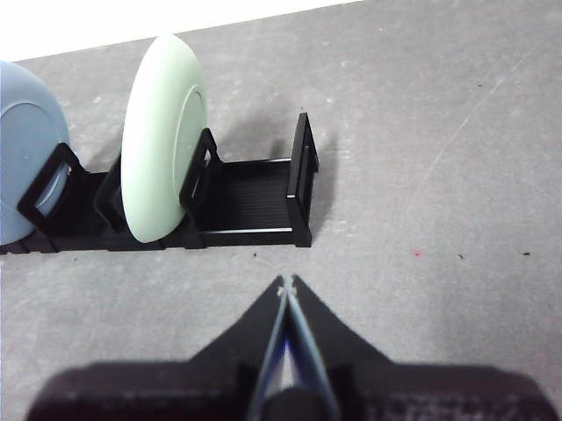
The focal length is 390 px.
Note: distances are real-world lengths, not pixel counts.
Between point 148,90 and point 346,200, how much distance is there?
22.7 centimetres

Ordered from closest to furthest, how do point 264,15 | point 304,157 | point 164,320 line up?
point 164,320, point 304,157, point 264,15

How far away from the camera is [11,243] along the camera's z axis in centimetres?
47.2

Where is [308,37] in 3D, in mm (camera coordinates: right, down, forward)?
(35, -289, 666)

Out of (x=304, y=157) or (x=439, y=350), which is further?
(x=304, y=157)

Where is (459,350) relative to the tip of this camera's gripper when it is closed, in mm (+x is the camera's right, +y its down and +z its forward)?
(134, 85, 177)

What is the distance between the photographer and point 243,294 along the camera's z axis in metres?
0.38

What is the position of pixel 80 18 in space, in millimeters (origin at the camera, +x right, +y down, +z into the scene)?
(-415, -381, 793)

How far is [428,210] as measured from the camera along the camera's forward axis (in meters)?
0.40

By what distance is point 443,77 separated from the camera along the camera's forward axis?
52.2 cm

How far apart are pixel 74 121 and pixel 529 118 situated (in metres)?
0.66

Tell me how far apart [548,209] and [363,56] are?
345 millimetres

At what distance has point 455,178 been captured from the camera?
0.41 m

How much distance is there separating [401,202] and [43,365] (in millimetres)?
386

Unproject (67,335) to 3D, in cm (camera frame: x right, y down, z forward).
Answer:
(-21.9, 12.5, 39.4)

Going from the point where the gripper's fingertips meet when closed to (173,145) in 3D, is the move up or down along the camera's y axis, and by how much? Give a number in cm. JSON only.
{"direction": "up", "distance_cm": 8.0}

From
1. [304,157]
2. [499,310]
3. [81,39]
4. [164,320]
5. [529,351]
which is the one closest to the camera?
[529,351]

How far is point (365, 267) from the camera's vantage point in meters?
0.37

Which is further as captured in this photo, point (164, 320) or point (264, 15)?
point (264, 15)

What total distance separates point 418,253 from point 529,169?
0.15 meters

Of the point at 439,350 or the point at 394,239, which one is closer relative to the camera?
the point at 439,350

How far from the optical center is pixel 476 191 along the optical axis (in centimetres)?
39.9

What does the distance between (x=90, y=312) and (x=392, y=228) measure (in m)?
0.32

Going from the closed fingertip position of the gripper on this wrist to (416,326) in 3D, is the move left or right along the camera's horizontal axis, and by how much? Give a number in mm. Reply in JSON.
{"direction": "right", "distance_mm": 107}

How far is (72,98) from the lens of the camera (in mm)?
704

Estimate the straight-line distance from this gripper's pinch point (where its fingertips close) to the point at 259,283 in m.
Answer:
0.26

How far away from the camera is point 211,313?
0.38 metres
